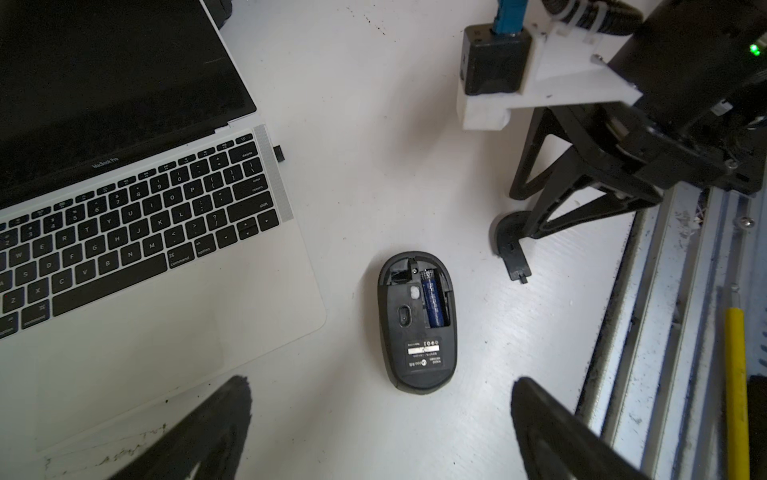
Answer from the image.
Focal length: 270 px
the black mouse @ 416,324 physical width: 5.6 cm
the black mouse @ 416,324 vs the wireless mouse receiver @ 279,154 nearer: the black mouse
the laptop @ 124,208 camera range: 24.9 cm
